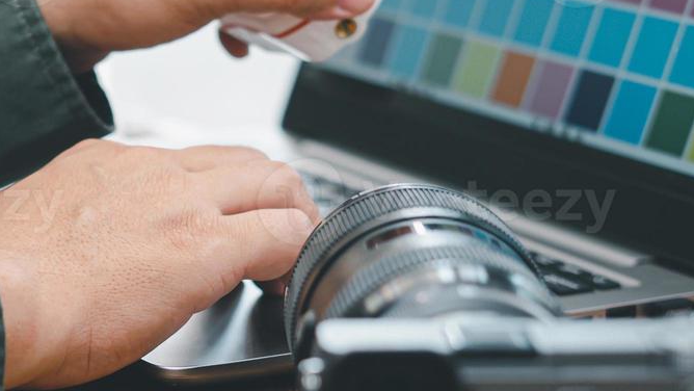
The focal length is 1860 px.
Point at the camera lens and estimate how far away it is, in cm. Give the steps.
Pixel: (411, 263)
Endpoints: (292, 269), (531, 258)
Size in the image = √((531 − 292)² + (269 − 258)²) = 239 px
Actual size ≈ 6.5 cm
Distance = focal length × actual size ÷ size in the image = 1860 × 6.5 ÷ 239 = 50.6 cm
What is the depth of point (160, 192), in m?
0.615
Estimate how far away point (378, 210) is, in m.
0.522
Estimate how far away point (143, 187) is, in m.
0.617
